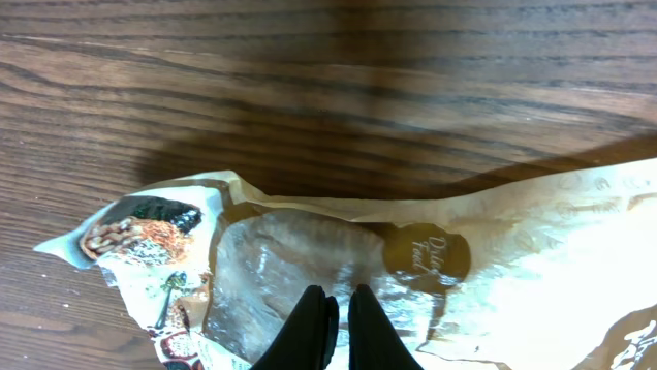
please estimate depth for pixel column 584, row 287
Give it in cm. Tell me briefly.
The z-distance from the camera to pixel column 584, row 287 is 10.0 cm.

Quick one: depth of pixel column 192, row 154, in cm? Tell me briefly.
The camera sees pixel column 192, row 154 at a depth of 12.3 cm.

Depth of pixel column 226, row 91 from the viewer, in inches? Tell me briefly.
Measured from the camera, pixel column 226, row 91 is 4.3 in away.

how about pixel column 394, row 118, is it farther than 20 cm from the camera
nope

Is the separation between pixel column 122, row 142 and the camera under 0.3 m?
yep

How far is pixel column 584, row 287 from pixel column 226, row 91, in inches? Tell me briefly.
Taking depth into account, pixel column 584, row 287 and pixel column 226, row 91 are 5.0 in apart.

